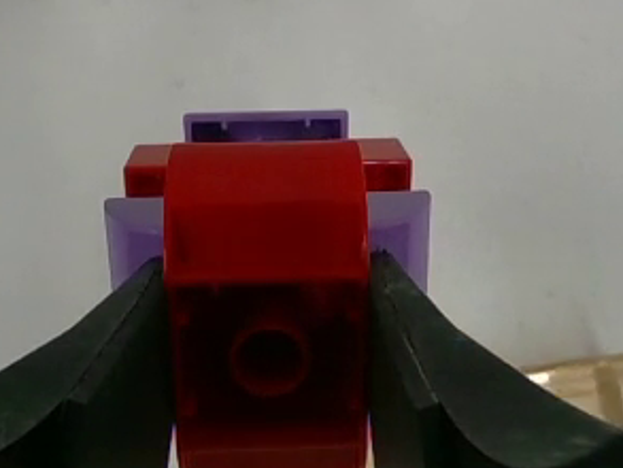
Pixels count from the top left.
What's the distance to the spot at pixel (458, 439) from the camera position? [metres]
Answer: 0.072 m.
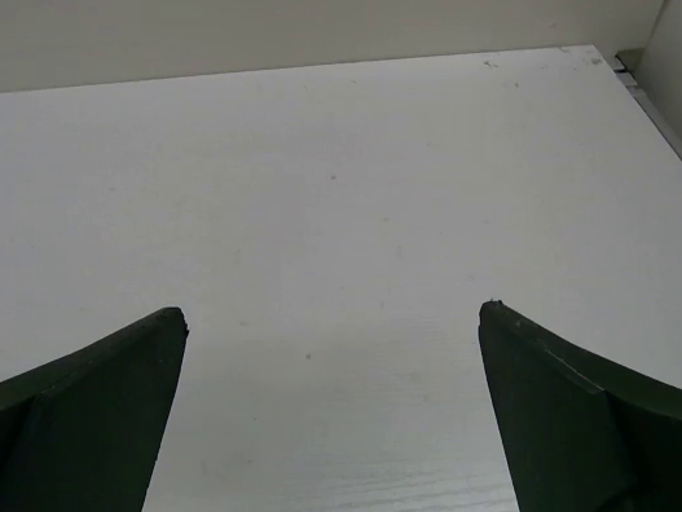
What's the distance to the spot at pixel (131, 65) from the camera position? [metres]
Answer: 0.492 m.
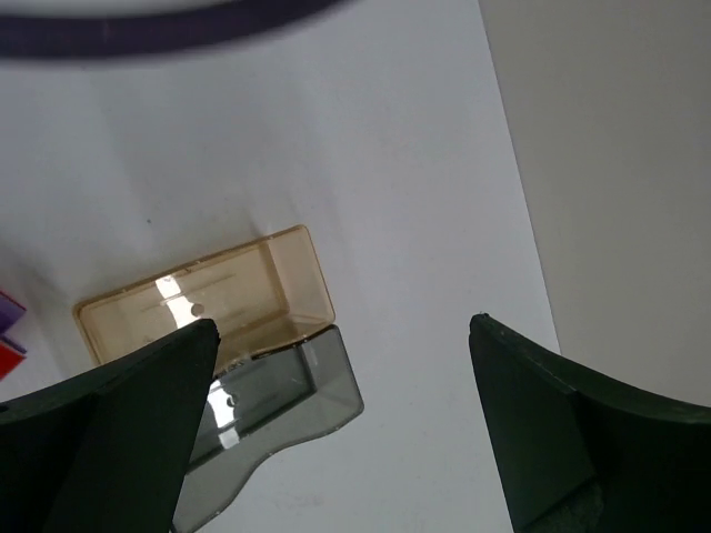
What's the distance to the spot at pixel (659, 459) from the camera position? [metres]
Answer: 0.055 m.
